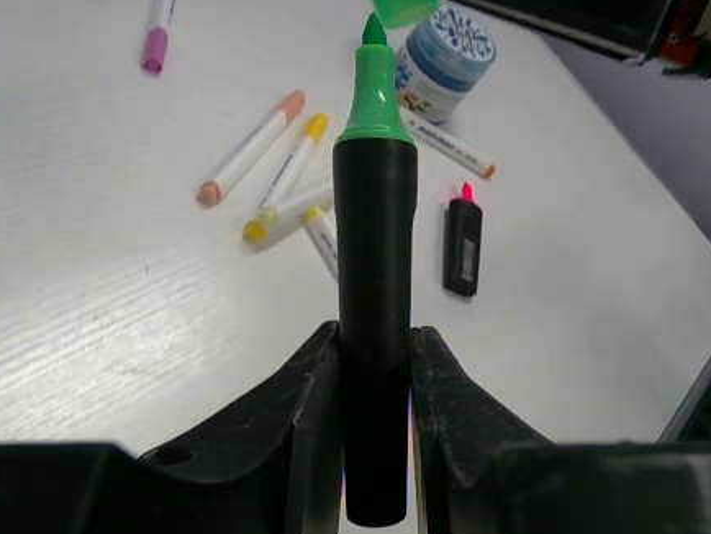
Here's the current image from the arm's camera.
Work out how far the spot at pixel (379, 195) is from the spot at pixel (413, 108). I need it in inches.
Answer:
Approx. 15.6 in.
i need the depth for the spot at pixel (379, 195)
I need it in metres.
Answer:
Approx. 0.119 m.
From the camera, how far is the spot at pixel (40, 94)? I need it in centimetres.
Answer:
Approx. 36.1 cm.
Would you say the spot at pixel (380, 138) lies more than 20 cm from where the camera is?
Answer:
No.
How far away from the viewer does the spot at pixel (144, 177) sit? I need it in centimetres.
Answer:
Approx. 36.4 cm.
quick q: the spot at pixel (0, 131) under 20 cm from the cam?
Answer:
No.
